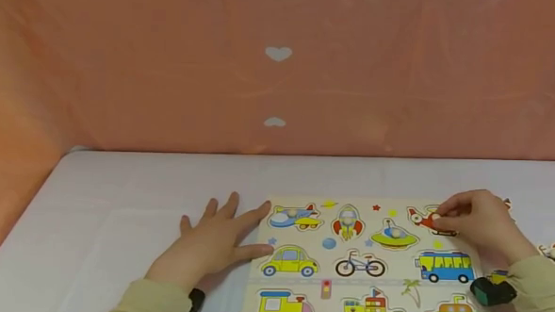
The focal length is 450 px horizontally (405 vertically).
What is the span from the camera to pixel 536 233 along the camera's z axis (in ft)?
1.94

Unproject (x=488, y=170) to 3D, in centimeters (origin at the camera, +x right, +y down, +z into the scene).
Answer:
(34.2, 2.8, 68.2)

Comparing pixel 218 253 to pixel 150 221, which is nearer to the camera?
pixel 218 253

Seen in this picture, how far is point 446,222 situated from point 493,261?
87 millimetres

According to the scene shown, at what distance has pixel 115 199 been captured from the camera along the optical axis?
2.288 feet

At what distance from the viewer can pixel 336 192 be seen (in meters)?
0.67

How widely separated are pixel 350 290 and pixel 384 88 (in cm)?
28.9

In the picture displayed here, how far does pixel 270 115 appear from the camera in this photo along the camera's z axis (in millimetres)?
654

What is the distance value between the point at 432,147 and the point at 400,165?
6.5 cm

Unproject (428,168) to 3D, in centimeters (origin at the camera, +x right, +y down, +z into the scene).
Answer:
(24.5, 2.4, 69.7)

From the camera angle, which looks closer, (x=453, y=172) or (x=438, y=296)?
(x=438, y=296)

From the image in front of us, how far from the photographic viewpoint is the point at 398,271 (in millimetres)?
567

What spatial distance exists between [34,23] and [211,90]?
8.10 inches

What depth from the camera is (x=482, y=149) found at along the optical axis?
0.66m

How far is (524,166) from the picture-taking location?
68.0cm

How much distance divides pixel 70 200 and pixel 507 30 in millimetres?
638

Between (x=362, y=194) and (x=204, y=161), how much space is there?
0.26 m

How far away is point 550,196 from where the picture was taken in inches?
24.90

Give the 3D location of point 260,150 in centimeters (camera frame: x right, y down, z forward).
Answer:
(-2.5, -1.0, 73.8)

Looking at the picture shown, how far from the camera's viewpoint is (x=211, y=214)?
2.144 feet
